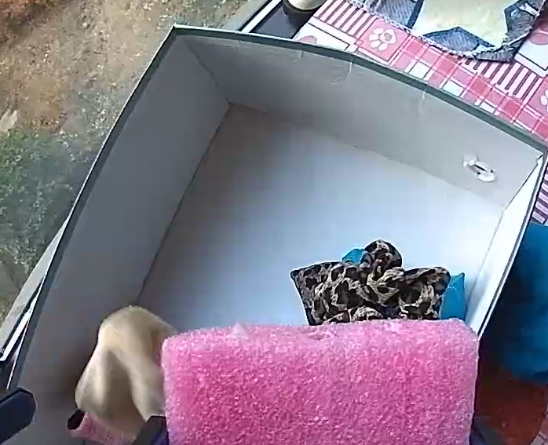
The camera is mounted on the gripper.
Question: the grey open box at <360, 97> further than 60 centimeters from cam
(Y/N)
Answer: N

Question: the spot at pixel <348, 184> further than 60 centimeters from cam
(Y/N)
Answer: N

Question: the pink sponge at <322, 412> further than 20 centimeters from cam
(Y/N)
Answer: N

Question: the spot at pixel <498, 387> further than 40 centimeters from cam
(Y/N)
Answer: N

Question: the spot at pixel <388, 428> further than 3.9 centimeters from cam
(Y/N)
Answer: Y

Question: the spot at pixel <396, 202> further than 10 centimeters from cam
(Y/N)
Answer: Y

